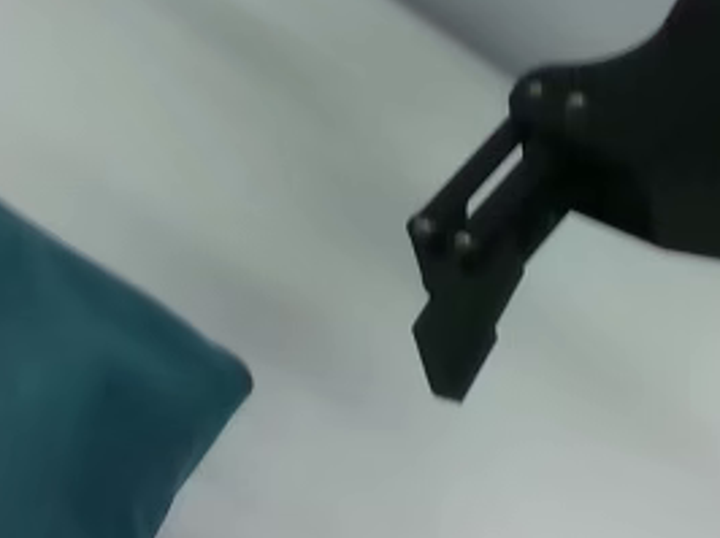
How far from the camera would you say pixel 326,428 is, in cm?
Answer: ~45.2 cm
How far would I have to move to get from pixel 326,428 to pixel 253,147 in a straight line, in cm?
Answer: ~13.9 cm
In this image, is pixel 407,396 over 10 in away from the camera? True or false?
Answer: true
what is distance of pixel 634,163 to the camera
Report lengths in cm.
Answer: ~33.0 cm
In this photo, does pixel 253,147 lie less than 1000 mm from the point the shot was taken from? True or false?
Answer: true
